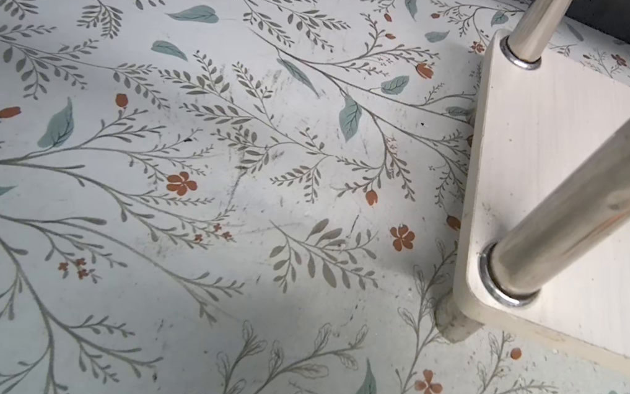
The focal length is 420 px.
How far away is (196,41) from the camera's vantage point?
30.7 cm

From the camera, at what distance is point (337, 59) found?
1.056ft

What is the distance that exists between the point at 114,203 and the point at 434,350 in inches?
7.13

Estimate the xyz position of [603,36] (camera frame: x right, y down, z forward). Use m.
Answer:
(0.334, -0.175, 0.421)

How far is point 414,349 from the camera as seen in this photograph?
0.718ft

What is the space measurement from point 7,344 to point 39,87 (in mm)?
134

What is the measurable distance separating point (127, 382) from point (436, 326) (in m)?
0.147

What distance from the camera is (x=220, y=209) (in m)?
0.246

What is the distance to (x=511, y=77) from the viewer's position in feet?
0.803

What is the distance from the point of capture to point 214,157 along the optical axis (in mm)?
263

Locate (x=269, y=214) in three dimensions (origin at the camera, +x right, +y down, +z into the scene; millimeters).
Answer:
(-23, 9, 249)

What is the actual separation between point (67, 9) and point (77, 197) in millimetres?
133

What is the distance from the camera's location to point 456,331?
21.2cm

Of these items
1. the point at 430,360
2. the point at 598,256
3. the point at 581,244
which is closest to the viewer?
the point at 581,244

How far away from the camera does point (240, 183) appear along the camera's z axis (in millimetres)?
256

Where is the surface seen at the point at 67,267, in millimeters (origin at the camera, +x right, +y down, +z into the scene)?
(-109, 30, 222)

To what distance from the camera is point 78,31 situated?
0.967 feet

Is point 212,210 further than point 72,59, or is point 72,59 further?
point 72,59

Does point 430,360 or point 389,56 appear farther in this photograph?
point 389,56

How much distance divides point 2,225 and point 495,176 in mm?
234

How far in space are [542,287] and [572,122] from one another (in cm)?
11.8

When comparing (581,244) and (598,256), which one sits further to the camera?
(598,256)

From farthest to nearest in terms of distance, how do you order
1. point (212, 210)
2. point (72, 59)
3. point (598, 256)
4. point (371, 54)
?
point (371, 54), point (72, 59), point (212, 210), point (598, 256)
